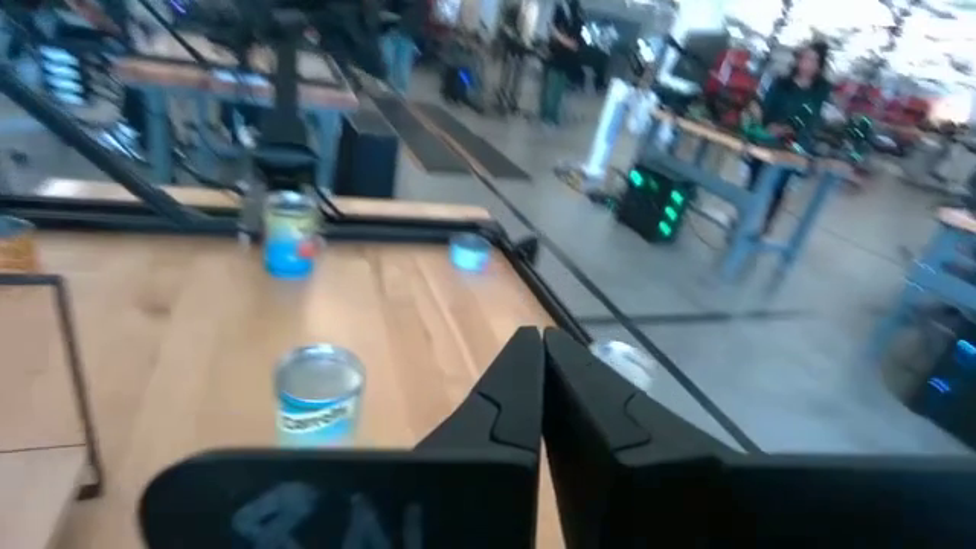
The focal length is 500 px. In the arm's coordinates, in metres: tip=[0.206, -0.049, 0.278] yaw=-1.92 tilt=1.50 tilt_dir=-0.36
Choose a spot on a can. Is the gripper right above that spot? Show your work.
Can: pixel (321, 375)
Where the gripper would land: below the picture
Error right in the picture ~ -0.107 m
Error up in the picture ~ 0.218 m
Picture right, in the arm's axes = (cos(yaw), sin(yaw)) = (cos(-1.92), sin(-1.92)) = (-0.342, -0.940)
Picture up, in the arm's axes = (-sin(yaw), cos(yaw)) = (0.940, -0.342)
Move = error right * picture right + error up * picture up = -0.107 * (-0.342, -0.940) + 0.218 * (0.940, -0.342) = (0.242, 0.026) m
Goal = tip + move = (0.206, -0.049) + (0.242, 0.026) = (0.448, -0.023) m
Distance to move = sqrt(0.242**2 + 0.026**2) = 0.243 m
Lined up (within 0.02 m)? 0.243 >= 0.02, so no
